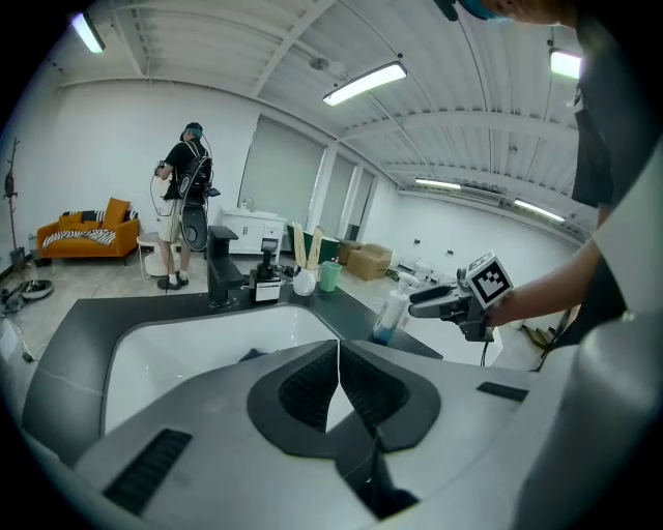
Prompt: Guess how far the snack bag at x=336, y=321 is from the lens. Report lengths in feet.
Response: This image doesn't seem to have a snack bag in it.

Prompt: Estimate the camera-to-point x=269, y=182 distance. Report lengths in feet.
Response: That's 8.7 feet.

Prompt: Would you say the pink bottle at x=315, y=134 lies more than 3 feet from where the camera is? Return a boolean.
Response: I don't see any pink bottle in this image.

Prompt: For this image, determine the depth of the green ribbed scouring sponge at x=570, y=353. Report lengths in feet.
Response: I can't find the green ribbed scouring sponge in this picture.

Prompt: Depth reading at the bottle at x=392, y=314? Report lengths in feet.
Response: It's about 1.1 feet away.

